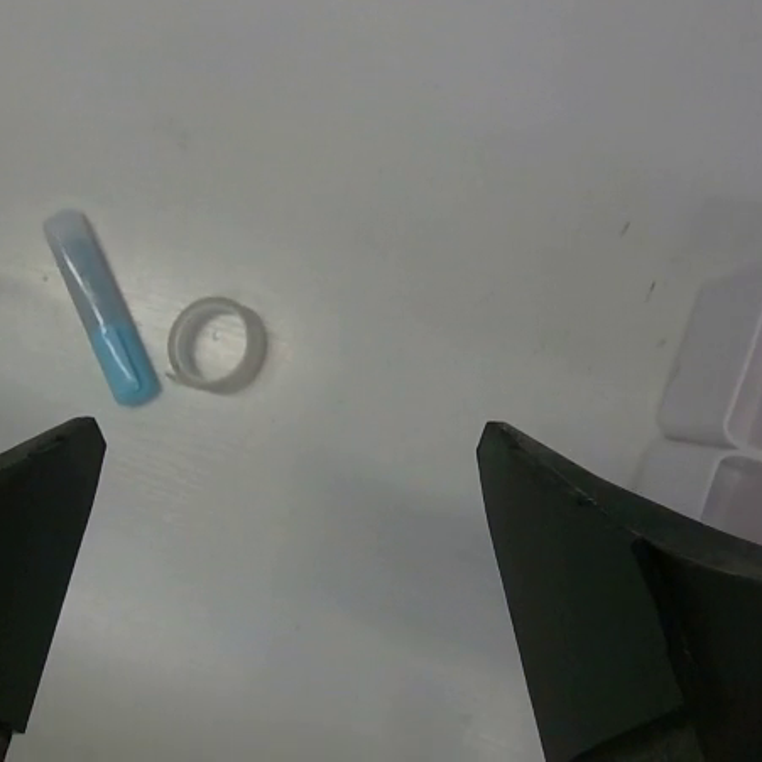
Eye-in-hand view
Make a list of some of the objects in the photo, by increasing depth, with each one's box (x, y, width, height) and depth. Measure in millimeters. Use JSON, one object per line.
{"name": "blue tube", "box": [44, 210, 117, 197], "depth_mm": 365}
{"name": "clear tape roll", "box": [167, 297, 100, 98], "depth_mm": 374}

